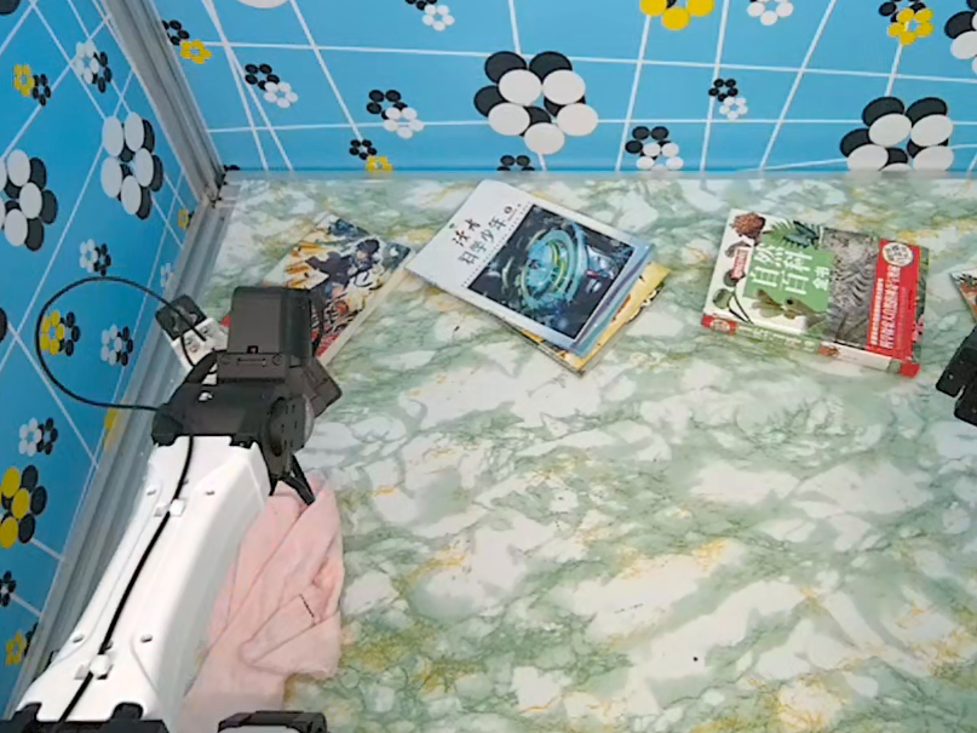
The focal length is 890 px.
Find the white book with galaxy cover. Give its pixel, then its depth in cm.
(558, 275), 110.0 cm
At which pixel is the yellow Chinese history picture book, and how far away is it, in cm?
(578, 360), 102.8 cm
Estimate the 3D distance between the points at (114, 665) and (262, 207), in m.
0.830
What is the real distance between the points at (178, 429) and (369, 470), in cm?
41.5
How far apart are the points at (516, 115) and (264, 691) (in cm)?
72.2
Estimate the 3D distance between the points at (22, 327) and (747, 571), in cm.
75.2
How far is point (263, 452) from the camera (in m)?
0.567
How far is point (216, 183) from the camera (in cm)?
124.4
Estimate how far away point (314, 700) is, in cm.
81.4
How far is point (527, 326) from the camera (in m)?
1.053
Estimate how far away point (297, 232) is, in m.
1.167
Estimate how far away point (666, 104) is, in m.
1.184
